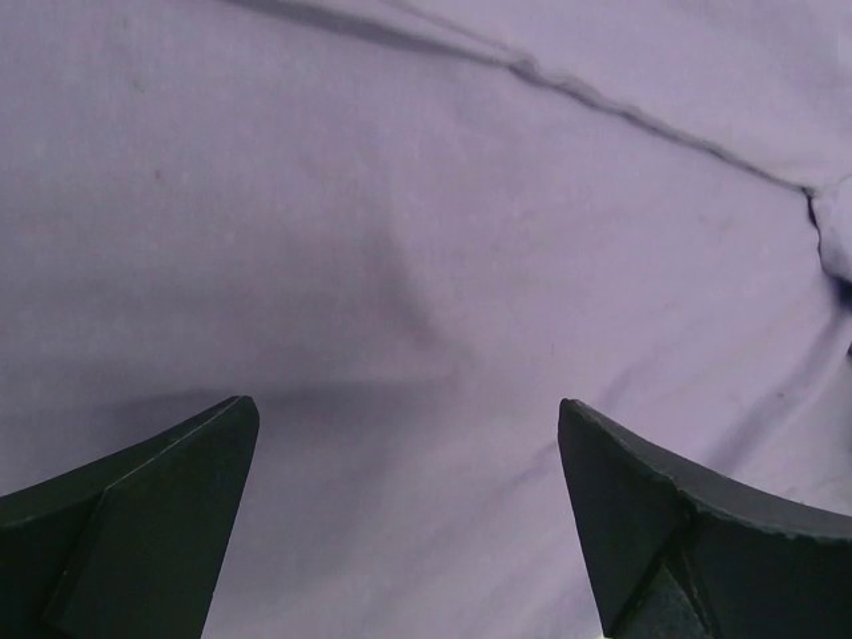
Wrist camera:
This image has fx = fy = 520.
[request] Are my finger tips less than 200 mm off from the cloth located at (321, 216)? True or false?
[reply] True
